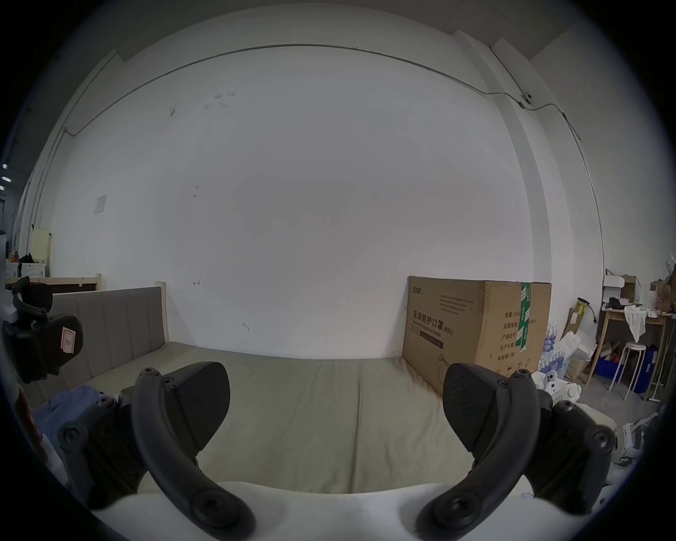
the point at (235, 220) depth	1012 mm.
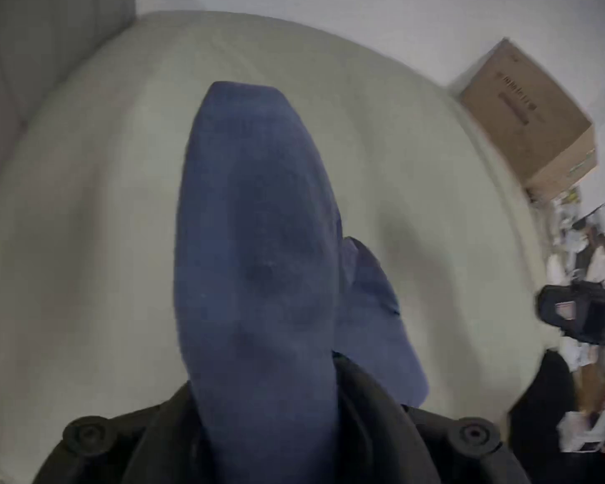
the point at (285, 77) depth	360 mm.
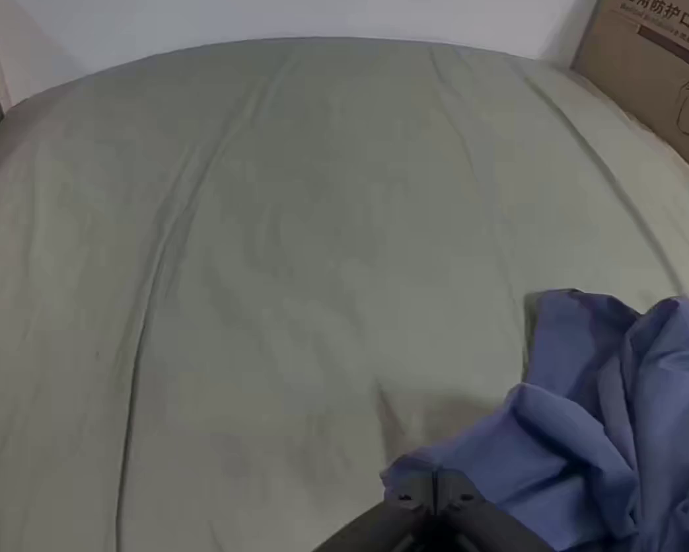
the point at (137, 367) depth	221 mm.
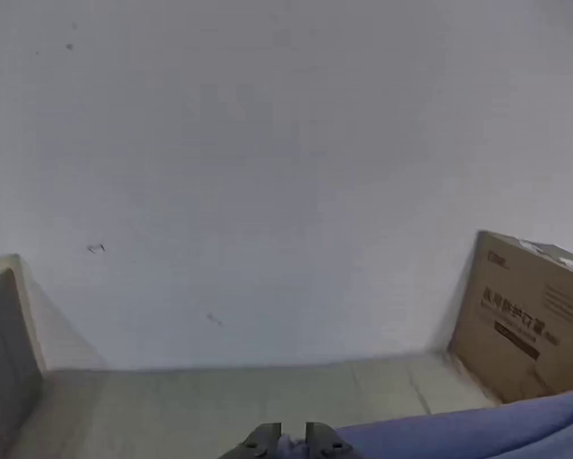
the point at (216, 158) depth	804 mm.
